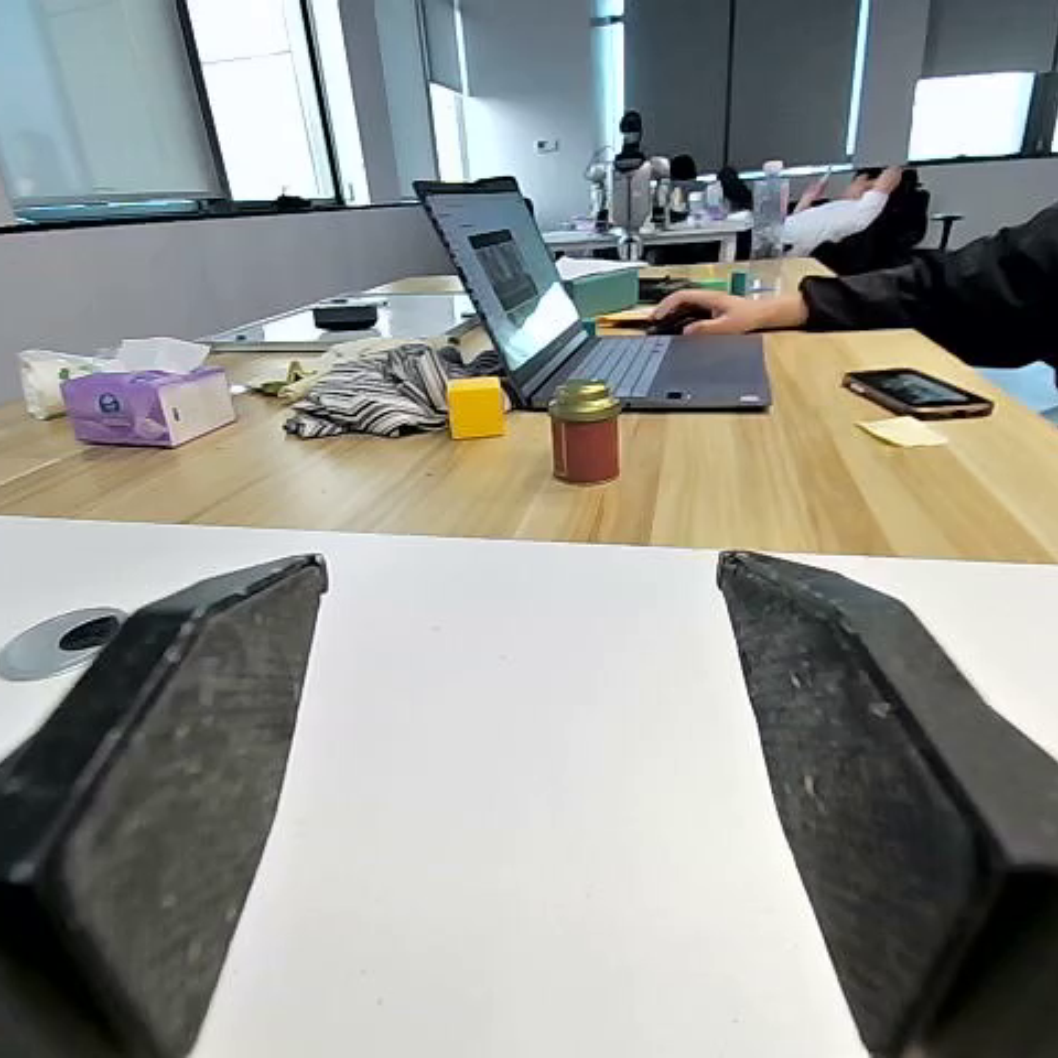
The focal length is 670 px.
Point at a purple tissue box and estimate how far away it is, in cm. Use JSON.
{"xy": [157, 408], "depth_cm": 64.4}
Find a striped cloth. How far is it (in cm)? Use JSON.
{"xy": [389, 395], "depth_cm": 67.5}
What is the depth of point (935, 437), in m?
0.541
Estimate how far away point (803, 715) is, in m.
0.076
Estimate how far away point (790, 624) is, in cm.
7.9
